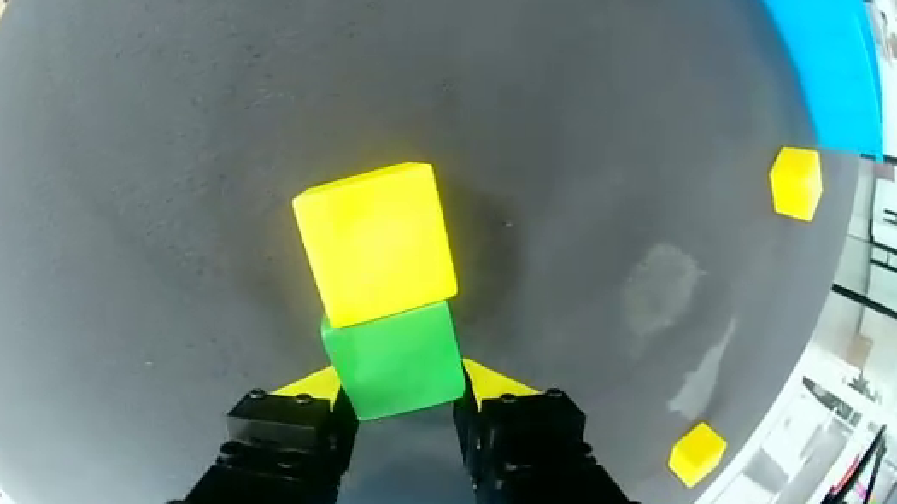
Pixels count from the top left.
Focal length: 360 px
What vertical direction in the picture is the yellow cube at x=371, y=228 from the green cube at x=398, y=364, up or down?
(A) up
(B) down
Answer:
A
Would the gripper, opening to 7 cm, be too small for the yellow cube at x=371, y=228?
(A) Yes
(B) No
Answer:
B
